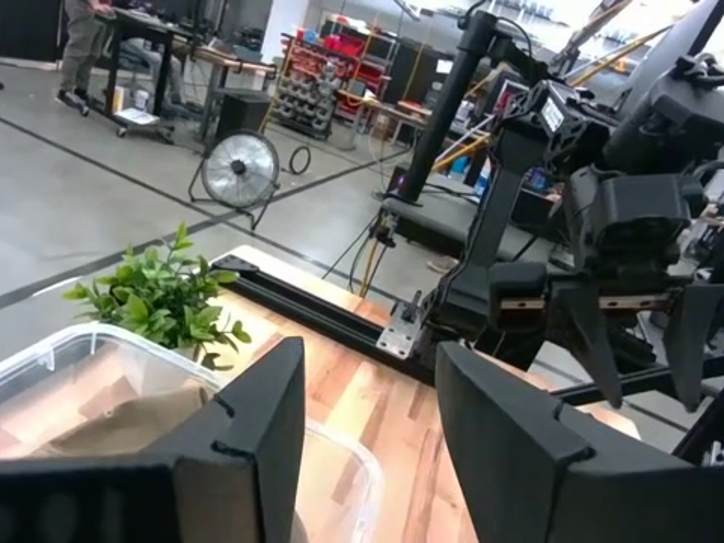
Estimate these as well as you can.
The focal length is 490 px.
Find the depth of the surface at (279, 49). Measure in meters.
I'd estimate 4.752 m.
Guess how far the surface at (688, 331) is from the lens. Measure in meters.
0.312 m, roughly.
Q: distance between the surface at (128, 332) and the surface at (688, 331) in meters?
It's about 0.427 m.
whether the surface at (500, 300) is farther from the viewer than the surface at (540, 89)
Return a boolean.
False
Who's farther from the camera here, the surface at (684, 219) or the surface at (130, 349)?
The surface at (130, 349), I'd say.
